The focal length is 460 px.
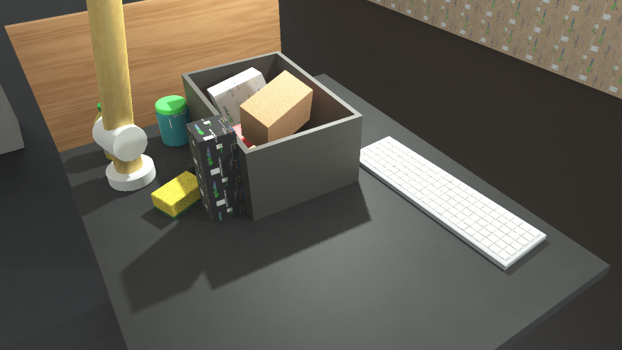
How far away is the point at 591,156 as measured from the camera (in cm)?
231.0

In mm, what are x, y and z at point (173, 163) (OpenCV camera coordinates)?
(-330, -27, 1097)

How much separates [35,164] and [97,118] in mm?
1535

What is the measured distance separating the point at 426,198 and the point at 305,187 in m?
0.26

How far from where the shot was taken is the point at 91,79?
138.7 centimetres

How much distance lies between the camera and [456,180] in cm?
101.0

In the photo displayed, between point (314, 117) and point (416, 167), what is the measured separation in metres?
0.27

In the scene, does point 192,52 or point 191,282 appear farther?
point 192,52

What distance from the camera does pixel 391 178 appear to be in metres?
1.02

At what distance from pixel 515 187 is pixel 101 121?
1.82 metres

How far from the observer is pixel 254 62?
3.818 ft

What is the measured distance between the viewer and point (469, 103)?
2745 millimetres

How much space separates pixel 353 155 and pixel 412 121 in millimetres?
1691

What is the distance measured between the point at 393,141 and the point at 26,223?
168.5cm

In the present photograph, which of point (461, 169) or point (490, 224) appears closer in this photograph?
point (490, 224)

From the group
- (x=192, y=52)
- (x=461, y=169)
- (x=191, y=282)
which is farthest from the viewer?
(x=192, y=52)

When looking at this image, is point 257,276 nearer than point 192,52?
Yes

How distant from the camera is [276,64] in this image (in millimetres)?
1199

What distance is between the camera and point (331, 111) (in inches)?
40.26

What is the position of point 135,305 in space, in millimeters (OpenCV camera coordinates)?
(-300, 223, 780)

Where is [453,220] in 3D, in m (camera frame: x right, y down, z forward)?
(0.284, 0.090, 0.911)

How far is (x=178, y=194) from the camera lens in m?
0.95

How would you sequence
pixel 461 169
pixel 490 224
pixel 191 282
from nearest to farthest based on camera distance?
pixel 191 282 < pixel 490 224 < pixel 461 169
